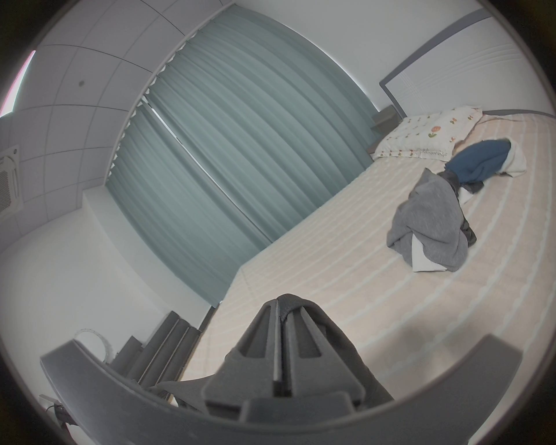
Question: the depth at the point at x=259, y=255?
Answer: 127 cm

Question: the depth at the point at x=253, y=168?
Answer: 137 cm

Question: the depth at the point at x=246, y=201?
Answer: 149 cm

Question: the depth at the point at x=265, y=222?
Answer: 155 cm

Question: the depth at the point at x=343, y=120?
Answer: 117 cm

Question: the depth at the point at x=380, y=215?
Answer: 51 cm

Question: What distance separates the point at x=253, y=304 from the camera?
Answer: 68 cm

